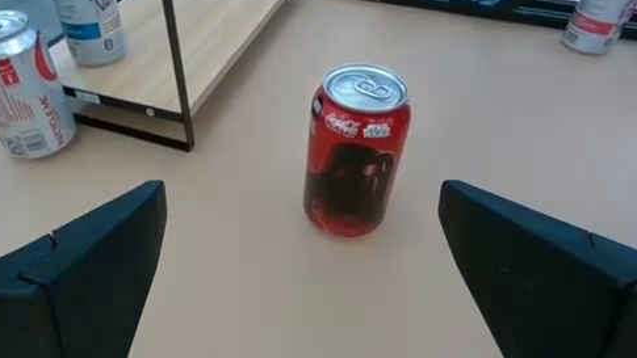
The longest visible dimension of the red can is 13.1 cm.
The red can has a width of 6.3 cm.
